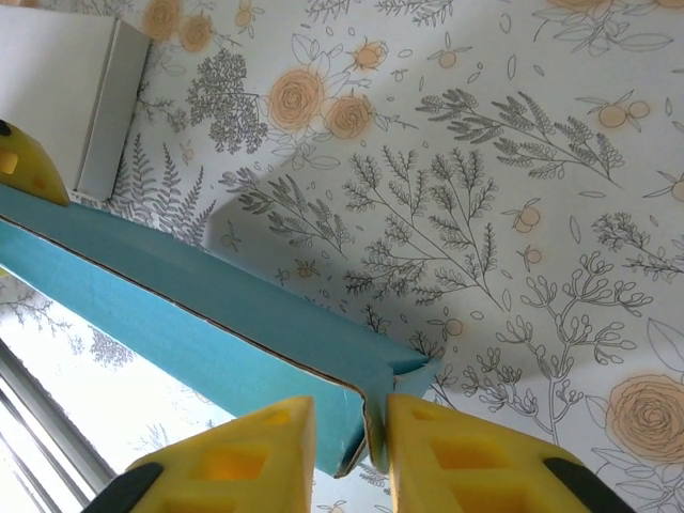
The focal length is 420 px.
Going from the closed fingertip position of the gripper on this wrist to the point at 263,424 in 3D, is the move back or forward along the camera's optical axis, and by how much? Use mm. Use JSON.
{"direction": "back", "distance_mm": 17}

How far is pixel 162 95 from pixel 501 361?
0.301 m

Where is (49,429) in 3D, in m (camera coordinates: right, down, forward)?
(-0.251, 0.147, 0.351)

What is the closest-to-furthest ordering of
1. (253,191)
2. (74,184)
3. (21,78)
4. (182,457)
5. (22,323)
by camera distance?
1. (182,457)
2. (253,191)
3. (74,184)
4. (21,78)
5. (22,323)

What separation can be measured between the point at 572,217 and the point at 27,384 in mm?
448

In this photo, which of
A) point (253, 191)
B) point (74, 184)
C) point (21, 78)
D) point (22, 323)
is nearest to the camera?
point (253, 191)

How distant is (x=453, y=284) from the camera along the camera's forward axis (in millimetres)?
226

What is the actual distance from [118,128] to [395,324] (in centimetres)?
25.9

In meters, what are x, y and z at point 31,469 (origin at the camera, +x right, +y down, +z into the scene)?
(-0.271, 0.185, 0.357)

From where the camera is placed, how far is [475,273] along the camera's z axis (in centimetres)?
22.2

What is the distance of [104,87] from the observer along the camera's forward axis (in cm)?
29.8

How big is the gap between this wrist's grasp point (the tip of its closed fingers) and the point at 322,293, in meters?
0.165

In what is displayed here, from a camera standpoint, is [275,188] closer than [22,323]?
Yes

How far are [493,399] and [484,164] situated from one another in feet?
0.406

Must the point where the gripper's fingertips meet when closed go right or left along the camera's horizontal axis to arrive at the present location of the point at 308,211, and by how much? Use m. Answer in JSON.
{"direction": "left", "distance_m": 0.024}

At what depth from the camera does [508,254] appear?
0.709 ft

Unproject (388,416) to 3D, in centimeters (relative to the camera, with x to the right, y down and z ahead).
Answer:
(0.9, 3.3, 8.5)

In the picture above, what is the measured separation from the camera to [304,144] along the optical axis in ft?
0.874

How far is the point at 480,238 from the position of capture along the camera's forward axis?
222 millimetres

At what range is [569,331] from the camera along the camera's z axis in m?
0.204

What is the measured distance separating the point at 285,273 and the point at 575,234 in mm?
166

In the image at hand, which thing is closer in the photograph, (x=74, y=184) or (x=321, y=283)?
(x=321, y=283)

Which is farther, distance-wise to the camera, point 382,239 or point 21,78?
point 21,78

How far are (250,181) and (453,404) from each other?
0.188 m

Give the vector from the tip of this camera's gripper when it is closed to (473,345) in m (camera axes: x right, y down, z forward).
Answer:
(0.067, 0.012, 0.128)

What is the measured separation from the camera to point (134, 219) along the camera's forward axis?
0.321m

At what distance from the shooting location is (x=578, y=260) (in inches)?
8.01
